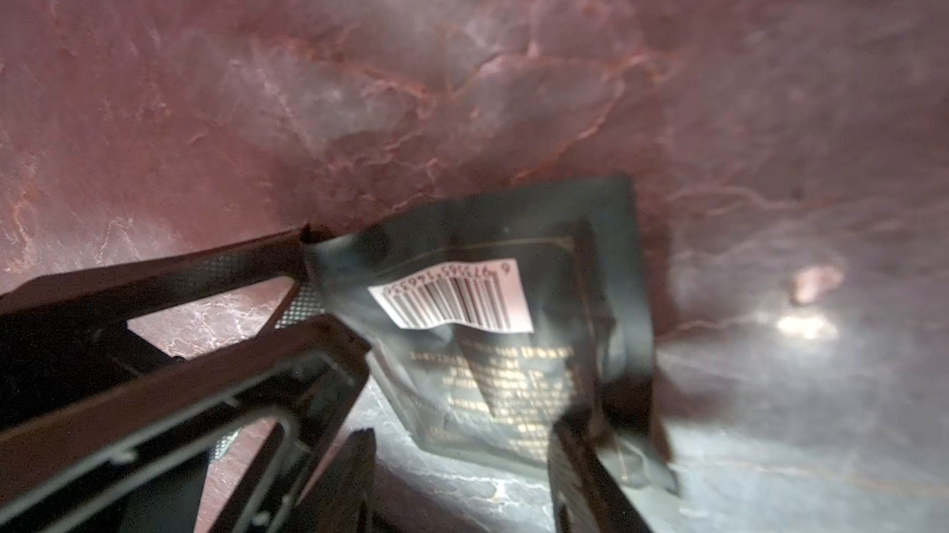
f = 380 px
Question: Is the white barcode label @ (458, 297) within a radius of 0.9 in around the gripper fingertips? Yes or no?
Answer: no

